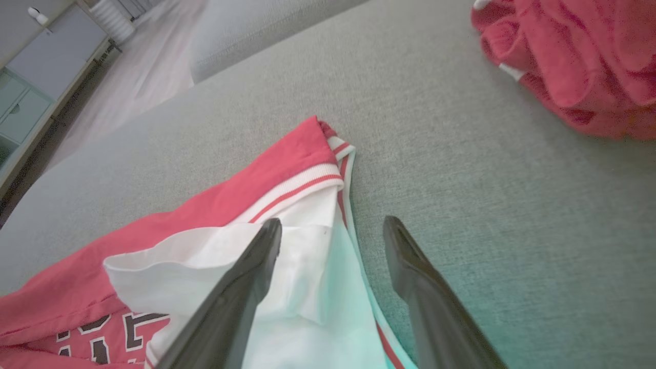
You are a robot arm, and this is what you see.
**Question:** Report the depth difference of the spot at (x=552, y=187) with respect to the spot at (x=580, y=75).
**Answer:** 20 mm

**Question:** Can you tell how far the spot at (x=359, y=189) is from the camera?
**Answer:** 164 mm

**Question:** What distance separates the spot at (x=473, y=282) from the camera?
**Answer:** 123 mm

